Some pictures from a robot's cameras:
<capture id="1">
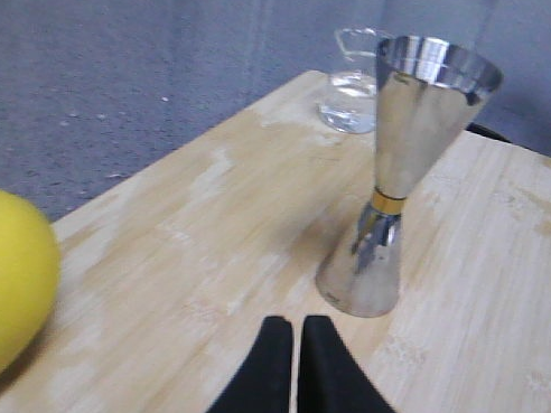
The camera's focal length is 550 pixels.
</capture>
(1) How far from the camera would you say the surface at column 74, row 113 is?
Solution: about 15.1 inches
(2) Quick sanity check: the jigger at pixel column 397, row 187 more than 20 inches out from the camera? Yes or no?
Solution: no
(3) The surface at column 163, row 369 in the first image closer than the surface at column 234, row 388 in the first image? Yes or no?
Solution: no
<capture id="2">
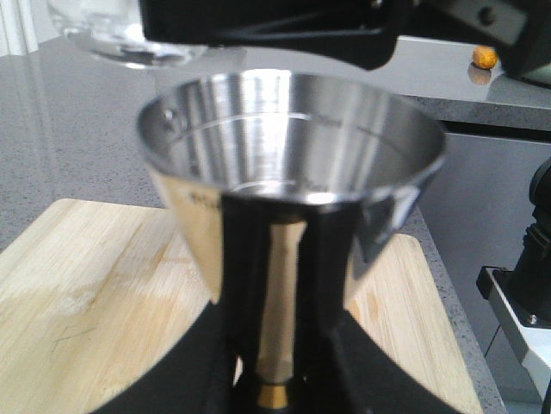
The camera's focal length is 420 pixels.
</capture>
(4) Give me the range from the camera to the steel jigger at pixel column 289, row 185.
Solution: about 5.4 inches
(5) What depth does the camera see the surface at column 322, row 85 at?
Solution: about 4.9 inches
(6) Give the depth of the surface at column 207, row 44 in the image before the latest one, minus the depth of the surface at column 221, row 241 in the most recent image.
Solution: 17.7 inches
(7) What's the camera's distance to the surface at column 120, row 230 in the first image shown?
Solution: about 10.6 inches
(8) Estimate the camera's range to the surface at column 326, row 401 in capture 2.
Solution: about 2.5 inches
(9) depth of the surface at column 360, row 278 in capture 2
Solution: about 3.1 inches
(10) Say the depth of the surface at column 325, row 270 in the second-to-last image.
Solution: about 10.2 inches
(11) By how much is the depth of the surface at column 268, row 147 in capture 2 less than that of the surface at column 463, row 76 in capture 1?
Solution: 3.1 inches
